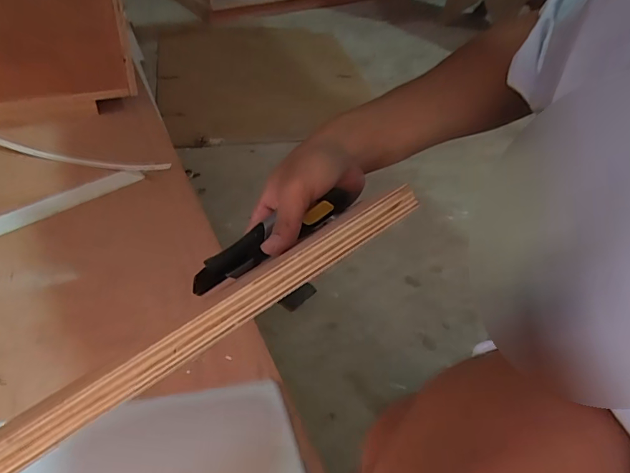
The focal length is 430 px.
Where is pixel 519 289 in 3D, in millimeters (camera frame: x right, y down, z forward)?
(409, 108, 909)

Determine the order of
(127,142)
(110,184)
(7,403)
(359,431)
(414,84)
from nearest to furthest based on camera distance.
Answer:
1. (414,84)
2. (7,403)
3. (359,431)
4. (110,184)
5. (127,142)

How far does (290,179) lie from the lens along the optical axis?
350mm

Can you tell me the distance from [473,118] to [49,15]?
0.939m

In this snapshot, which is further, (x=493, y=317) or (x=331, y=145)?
(x=493, y=317)

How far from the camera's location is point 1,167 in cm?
84.0

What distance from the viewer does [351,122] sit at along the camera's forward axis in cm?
39.0

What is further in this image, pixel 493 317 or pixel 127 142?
pixel 127 142

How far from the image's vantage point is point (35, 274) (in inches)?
25.24

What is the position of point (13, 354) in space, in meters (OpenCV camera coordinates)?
(-0.407, 0.159, 0.543)

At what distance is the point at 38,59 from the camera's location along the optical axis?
94.7 cm

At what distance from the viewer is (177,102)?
1411 millimetres

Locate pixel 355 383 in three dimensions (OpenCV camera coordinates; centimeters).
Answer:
(6.6, 24.6, 72.6)

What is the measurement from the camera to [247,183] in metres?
1.097

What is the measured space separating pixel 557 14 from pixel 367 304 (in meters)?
0.577

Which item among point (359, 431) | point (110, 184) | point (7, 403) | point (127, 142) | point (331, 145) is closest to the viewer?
point (331, 145)

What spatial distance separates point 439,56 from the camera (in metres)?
2.065

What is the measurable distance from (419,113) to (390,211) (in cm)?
12.9

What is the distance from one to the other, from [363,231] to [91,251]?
0.548m

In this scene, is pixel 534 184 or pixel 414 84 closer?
pixel 414 84

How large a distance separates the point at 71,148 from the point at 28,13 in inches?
11.88

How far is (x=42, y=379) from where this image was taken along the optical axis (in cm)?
52.3

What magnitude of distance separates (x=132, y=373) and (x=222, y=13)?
2071mm
